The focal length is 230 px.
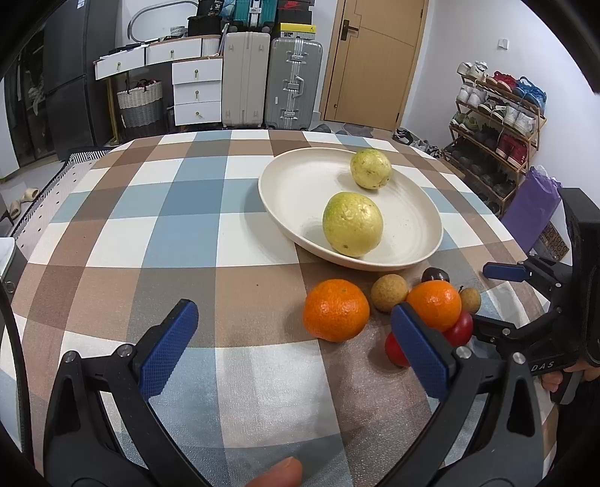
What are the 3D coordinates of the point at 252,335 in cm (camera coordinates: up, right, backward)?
(-7.0, -2.8, -15.0)

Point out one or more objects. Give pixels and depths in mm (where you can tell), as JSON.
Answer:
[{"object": "cream plate", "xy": [300, 180], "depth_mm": 275}, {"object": "shoe rack", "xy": [494, 123]}]

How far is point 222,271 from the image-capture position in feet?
0.61

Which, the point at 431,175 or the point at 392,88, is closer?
the point at 431,175

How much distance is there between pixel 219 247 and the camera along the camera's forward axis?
0.20 m

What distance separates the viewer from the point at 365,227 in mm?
173

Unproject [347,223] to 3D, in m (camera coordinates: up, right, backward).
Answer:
(0.010, 0.041, -0.174)

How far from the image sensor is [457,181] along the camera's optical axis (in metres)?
0.40

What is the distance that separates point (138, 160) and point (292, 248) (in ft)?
0.99

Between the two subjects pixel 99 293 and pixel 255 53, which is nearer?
pixel 99 293

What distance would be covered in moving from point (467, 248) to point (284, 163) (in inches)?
10.44

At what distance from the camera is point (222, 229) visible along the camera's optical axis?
0.22 m

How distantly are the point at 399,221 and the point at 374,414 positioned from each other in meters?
0.20

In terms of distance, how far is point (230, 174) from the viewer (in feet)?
0.96

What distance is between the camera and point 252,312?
0.535 ft

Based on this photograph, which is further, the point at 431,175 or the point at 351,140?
the point at 351,140

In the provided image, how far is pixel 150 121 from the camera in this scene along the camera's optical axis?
1.34 m

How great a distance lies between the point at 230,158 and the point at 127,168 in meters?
0.17
